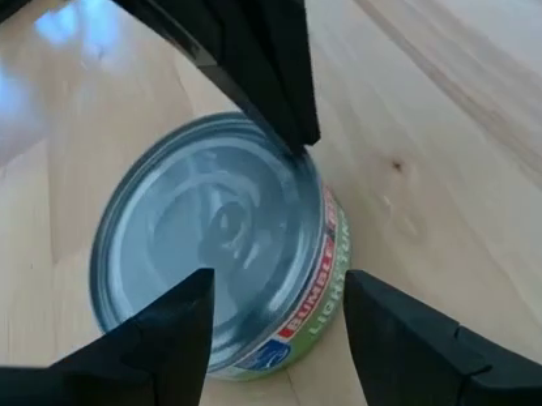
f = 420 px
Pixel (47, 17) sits 34.1 centimetres from the camera.
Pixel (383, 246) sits 14.2 centimetres from the camera.
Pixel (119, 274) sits 13.4 centimetres from the camera.
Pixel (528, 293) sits 12.0 centimetres from the camera.
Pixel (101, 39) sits 28.5 centimetres from the camera.
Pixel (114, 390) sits 3.3 centimetres from the camera.
